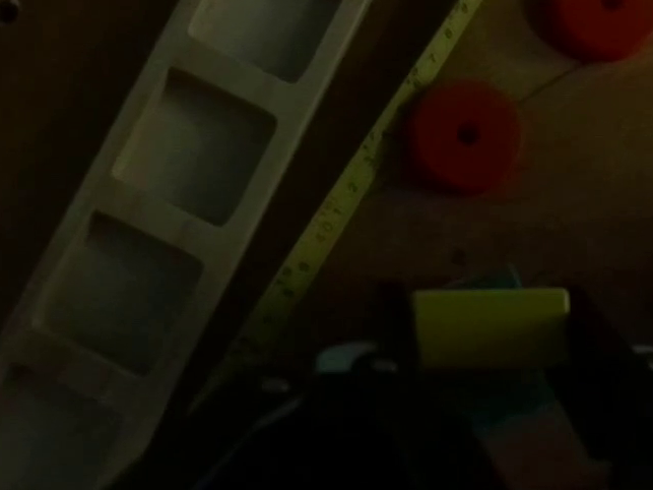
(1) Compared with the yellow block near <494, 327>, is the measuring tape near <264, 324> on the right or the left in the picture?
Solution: left
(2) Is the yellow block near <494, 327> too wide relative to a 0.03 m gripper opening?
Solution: no
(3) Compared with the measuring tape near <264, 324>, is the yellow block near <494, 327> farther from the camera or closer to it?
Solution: closer
